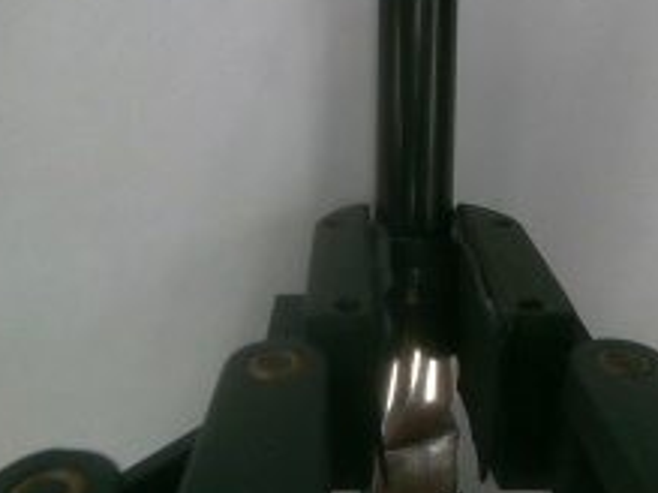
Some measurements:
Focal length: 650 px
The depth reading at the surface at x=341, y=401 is 7.5 cm.
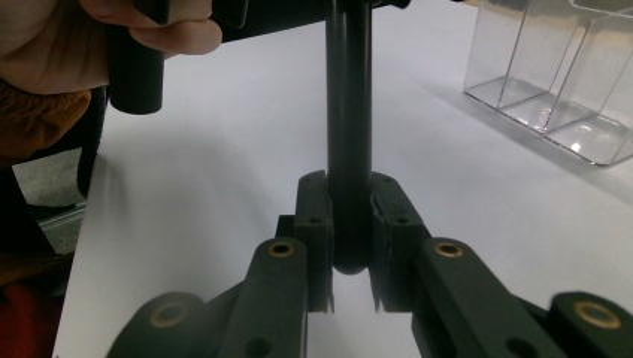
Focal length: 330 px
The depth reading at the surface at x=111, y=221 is 21.6 cm.
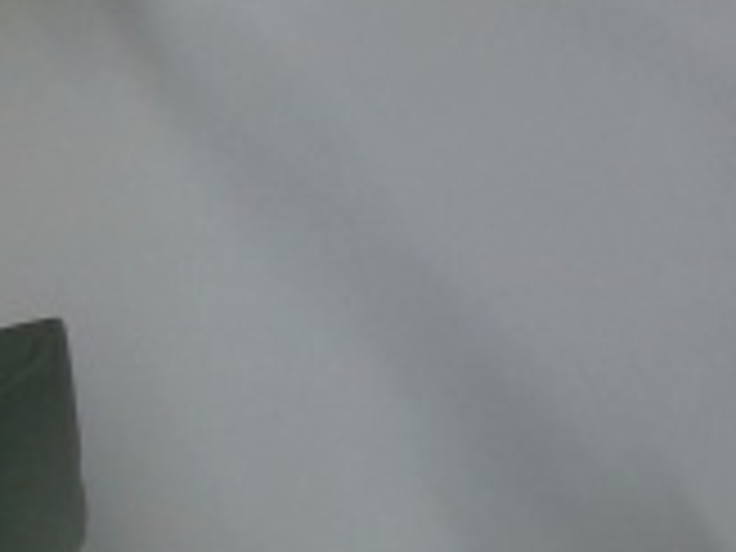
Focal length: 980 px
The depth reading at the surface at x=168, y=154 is 20.4 cm.
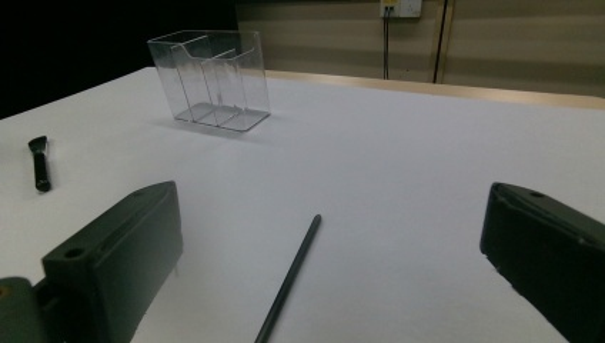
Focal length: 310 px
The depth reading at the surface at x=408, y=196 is 24.4 cm.
